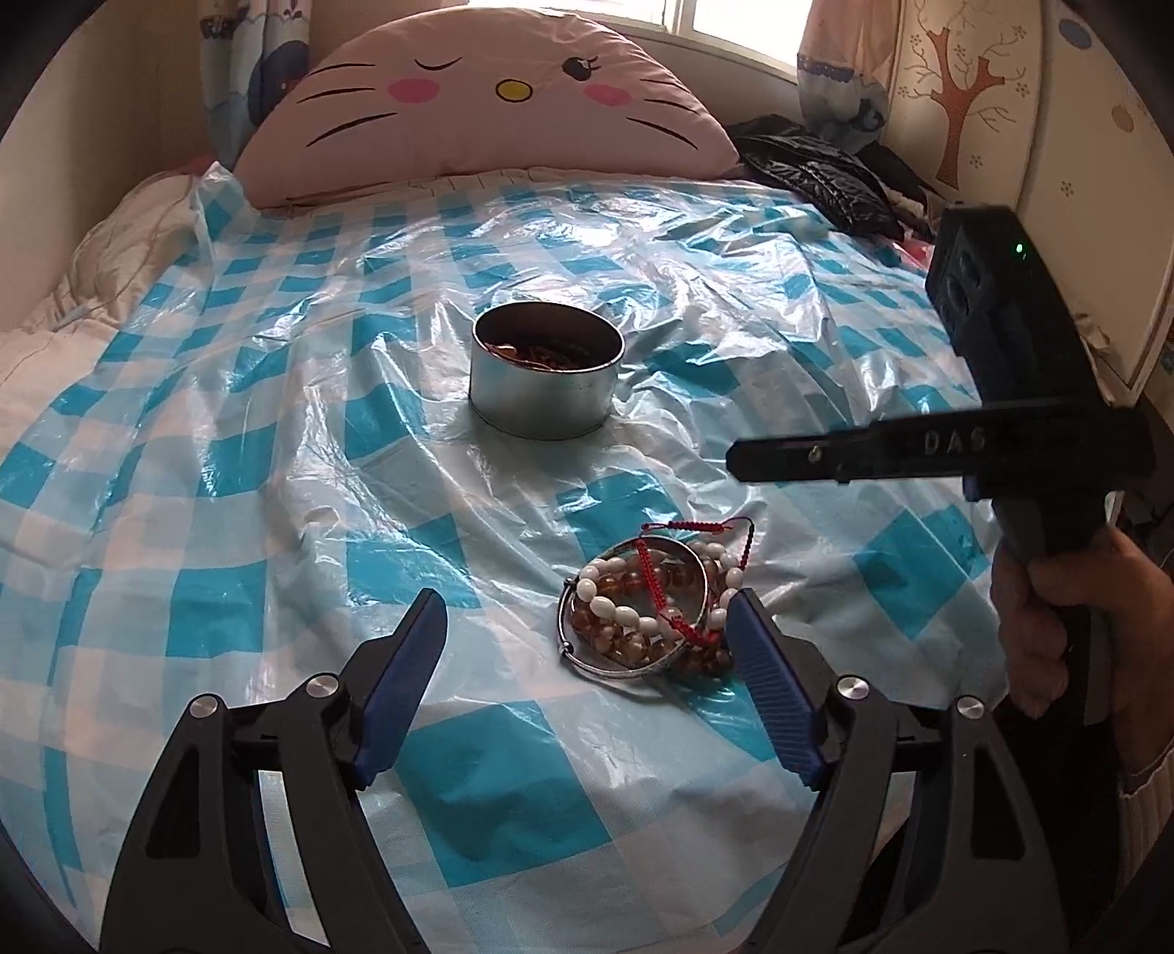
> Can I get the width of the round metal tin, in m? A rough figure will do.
0.09
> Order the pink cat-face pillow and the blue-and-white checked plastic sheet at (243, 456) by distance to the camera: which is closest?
blue-and-white checked plastic sheet
